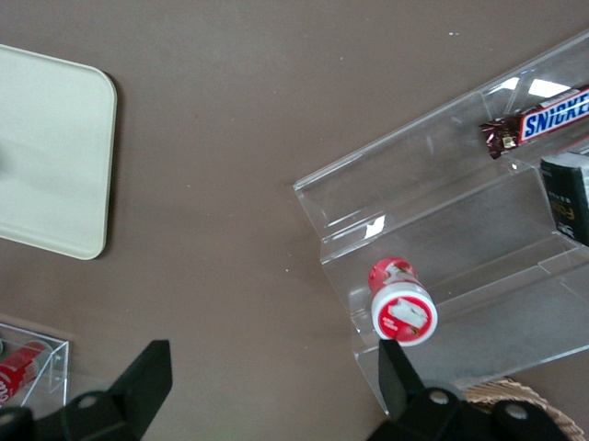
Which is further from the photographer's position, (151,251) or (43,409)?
(43,409)

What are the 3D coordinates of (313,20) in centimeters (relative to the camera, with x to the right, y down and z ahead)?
(1.7, -22.9, 40.2)

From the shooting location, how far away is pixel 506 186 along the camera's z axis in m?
0.42

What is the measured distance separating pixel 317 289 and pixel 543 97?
35.4cm

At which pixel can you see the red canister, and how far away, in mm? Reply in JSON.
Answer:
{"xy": [401, 304], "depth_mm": 299}

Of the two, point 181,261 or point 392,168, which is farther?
point 181,261

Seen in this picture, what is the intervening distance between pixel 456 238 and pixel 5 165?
61.6cm

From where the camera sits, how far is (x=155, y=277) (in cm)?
51.7

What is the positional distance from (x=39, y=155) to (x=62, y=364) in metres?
0.34

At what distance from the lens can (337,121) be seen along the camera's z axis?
0.43 metres

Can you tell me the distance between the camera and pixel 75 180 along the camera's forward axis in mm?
488

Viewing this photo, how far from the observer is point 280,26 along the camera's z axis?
40.8 centimetres

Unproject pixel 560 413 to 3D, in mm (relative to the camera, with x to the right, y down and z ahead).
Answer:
(328, 242, 440)

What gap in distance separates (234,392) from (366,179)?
1.281 feet

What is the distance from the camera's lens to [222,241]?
48.9cm

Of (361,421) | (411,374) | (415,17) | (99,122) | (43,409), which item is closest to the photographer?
(411,374)

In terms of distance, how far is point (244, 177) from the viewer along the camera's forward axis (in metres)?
0.46

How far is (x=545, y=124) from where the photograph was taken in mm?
357
